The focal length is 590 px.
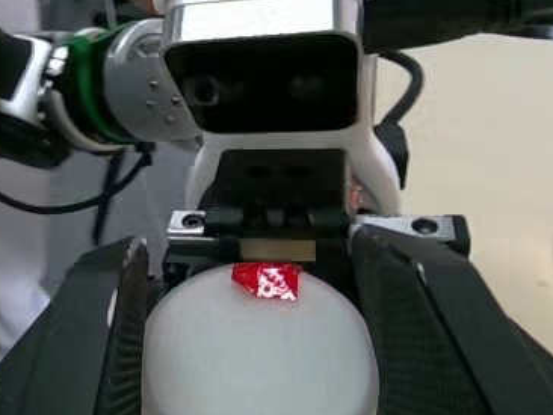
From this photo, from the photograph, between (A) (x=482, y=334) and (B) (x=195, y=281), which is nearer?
(A) (x=482, y=334)

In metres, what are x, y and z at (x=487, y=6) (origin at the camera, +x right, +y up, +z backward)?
(0.047, 0.045, -0.140)

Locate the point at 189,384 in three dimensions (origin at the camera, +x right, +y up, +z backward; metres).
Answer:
(-0.013, -0.027, -0.087)

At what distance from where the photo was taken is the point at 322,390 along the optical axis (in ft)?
0.289

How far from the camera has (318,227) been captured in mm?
137

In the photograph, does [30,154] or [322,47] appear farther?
[30,154]

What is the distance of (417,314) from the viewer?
0.258ft

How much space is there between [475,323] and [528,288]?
0.322 metres

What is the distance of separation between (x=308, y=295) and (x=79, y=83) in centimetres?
21.9

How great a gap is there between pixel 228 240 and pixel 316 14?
52 mm

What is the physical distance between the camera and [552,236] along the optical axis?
40.1cm

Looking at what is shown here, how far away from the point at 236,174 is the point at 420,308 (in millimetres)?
80

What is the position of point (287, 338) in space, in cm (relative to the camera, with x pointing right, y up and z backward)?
(0.2, -2.1, -9.3)

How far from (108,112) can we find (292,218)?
17.0cm

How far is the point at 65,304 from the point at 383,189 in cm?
11.4

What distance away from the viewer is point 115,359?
0.067m

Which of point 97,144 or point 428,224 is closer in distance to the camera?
point 428,224

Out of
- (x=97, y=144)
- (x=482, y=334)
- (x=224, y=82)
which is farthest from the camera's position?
(x=97, y=144)

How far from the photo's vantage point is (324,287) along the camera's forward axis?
101 mm

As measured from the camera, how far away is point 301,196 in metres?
0.145

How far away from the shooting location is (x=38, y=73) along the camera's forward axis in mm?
291

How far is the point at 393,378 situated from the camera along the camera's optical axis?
0.296ft

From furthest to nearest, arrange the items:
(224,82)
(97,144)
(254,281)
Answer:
(97,144)
(224,82)
(254,281)
